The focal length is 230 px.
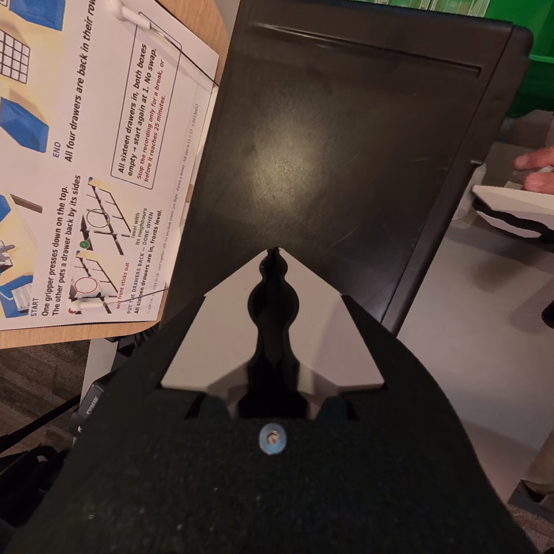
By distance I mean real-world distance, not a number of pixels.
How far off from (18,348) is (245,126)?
2082mm

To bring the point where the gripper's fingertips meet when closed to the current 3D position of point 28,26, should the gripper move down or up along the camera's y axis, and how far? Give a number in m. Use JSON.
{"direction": "up", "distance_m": 0.145}

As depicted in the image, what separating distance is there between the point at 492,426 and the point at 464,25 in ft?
1.52

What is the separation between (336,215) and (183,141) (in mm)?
182

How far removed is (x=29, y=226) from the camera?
179 millimetres

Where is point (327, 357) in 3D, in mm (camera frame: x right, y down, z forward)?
(16, 25, 72)

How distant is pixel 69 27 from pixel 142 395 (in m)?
0.25

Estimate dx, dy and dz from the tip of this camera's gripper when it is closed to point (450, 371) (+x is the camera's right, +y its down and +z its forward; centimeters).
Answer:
(25.4, 15.2, 18.8)

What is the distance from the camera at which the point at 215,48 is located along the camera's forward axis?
0.23 meters

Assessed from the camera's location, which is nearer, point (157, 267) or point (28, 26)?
point (28, 26)

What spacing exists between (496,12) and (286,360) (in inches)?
18.73

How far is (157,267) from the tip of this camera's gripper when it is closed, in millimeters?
165

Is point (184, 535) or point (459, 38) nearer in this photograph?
point (184, 535)

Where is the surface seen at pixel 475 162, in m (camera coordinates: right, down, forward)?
(0.106, -0.061, 0.124)

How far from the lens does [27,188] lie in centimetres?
17.1

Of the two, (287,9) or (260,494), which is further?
(287,9)

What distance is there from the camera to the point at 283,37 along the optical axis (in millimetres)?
138

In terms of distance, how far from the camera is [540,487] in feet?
1.34

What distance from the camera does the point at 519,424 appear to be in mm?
330

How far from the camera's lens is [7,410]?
4.962 feet

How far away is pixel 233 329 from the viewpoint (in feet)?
0.27

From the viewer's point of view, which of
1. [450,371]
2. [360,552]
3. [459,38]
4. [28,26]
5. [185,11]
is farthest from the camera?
[450,371]

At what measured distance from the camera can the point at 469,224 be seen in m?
0.31

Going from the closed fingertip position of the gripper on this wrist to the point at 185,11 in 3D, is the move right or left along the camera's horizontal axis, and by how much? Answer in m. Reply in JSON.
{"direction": "left", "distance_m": 0.079}

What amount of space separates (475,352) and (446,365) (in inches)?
1.63

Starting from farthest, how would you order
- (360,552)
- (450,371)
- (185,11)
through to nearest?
1. (450,371)
2. (185,11)
3. (360,552)

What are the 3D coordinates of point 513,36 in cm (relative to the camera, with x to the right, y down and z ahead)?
(11.7, -11.9, 11.5)
